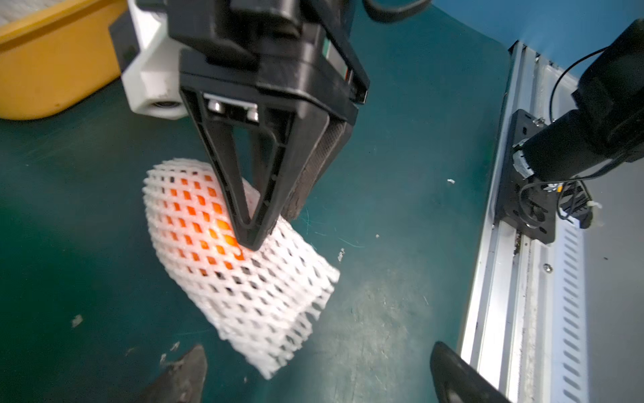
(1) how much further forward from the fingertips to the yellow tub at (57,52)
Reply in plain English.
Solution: Projected onto the approach axis, the distance from the fingertips to the yellow tub at (57,52) comes to 0.114 m.
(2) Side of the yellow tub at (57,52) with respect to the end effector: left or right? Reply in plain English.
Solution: To grasp the yellow tub at (57,52), the jaws have to slide left.
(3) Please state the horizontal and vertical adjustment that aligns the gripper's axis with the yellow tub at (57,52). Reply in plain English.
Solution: The alignment correction needed for the yellow tub at (57,52) in the gripper's frame is 0.171 m left and 0.110 m up.
